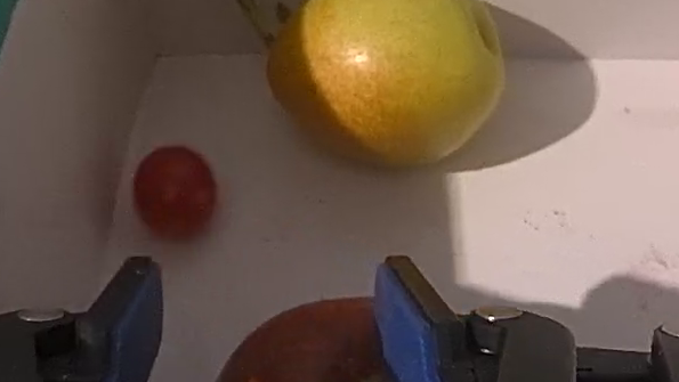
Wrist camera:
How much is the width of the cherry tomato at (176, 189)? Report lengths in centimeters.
Measured across, the cherry tomato at (176, 189) comes to 2.5 cm.
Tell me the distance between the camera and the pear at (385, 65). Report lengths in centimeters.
The estimated depth of the pear at (385, 65) from the camera is 22.5 cm.
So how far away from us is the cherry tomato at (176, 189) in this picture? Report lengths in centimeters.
The photo places the cherry tomato at (176, 189) at a depth of 24.1 cm.
